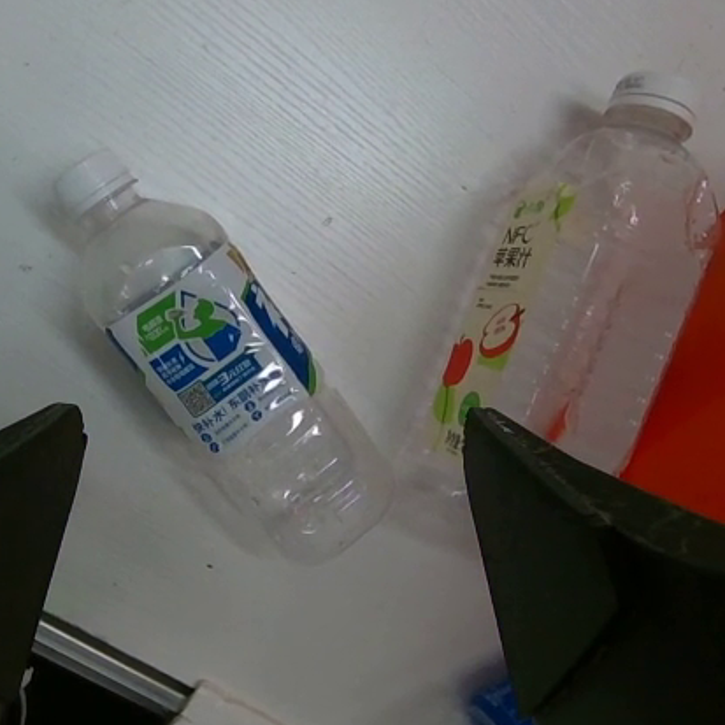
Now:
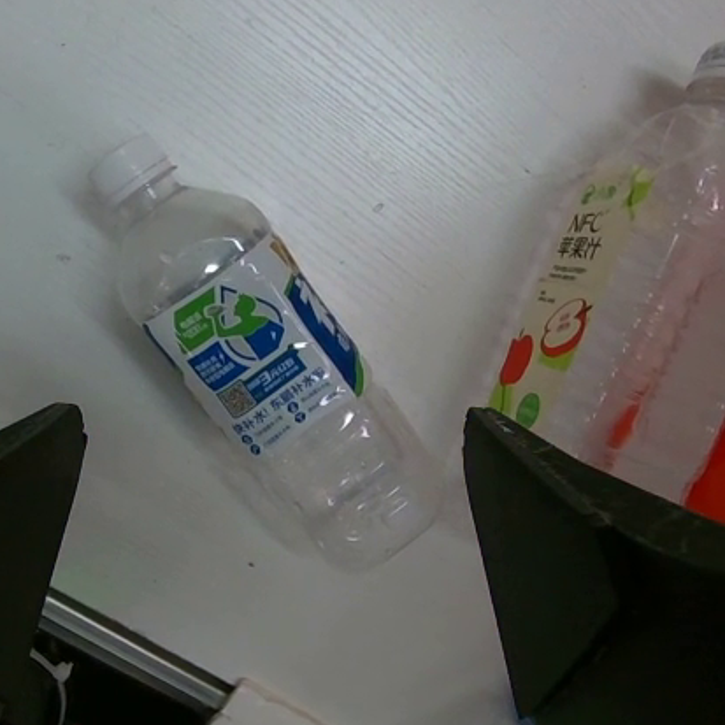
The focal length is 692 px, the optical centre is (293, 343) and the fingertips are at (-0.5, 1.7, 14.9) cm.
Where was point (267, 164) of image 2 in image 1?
[223, 179]
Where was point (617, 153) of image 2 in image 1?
[544, 172]
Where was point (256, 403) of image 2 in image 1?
[215, 403]
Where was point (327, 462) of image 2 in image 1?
[282, 459]
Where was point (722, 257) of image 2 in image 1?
[638, 264]
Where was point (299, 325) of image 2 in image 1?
[255, 328]
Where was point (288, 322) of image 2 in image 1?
[245, 325]
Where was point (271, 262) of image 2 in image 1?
[228, 269]
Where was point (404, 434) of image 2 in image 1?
[355, 433]
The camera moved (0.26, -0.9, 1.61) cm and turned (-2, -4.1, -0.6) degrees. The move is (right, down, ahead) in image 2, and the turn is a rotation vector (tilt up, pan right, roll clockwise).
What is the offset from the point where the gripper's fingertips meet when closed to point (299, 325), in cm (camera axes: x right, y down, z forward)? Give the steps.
Match in image 1: (255, 328)
Lens distortion: small
Without the rotation = (255, 328) rotated by (2, 4.1, 0.6) degrees = (305, 304)
Disparity in y = 304 − 325 = -21 px
Pixels from centre = 304 − 343 = -39 px
Depth = (focal length × move down − pixels from centre × move ahead) / disparity = (692 × (-0.9) − (-39) × 1.61) / (-21) = (-622.8 − (-62.79)) / (-21) = -560.01 / (-21) = 26.7 cm
Right of the camera = (x − centre x) × depth / focal length = (299 − 293) × 26.7 / 692 = 0.2 cm
Down from the camera = (y − centre y) × depth / focal length = (325 − 343) × 26.7 / 692 = -0.7 cm
Offset = (right, down, depth) − fingertips = (0.2, -0.7, 26.7) − (-0.5, 1.7, 14.9) = (0.7, -2.4, 11.8) cm
Between the fingers? no
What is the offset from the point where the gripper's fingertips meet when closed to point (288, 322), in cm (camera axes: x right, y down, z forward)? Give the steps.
Match in image 1: (245, 325)
Lens distortion: small
Without the rotation = (245, 325) rotated by (2, 4.1, 0.6) degrees = (295, 301)
Disparity in y = 301 − 322 = -21 px
Pixels from centre = 301 − 343 = -42 px
Depth = (focal length × move down − pixels from centre × move ahead) / disparity = (692 × (-0.9) − (-42) × 1.61) / (-21) = (-622.8 − (-67.62)) / (-21) = -555.18 / (-21) = 26.4 cm
Right of the camera = (x − centre x) × depth / focal length = (288 − 293) × 26.4 / 692 = -0.2 cm
Down from the camera = (y − centre y) × depth / focal length = (322 − 343) × 26.4 / 692 = -0.8 cm
Offset = (right, down, depth) − fingertips = (-0.2, -0.8, 26.4) − (-0.5, 1.7, 14.9) = (0.3, -2.5, 11.5) cm
Between the fingers? no
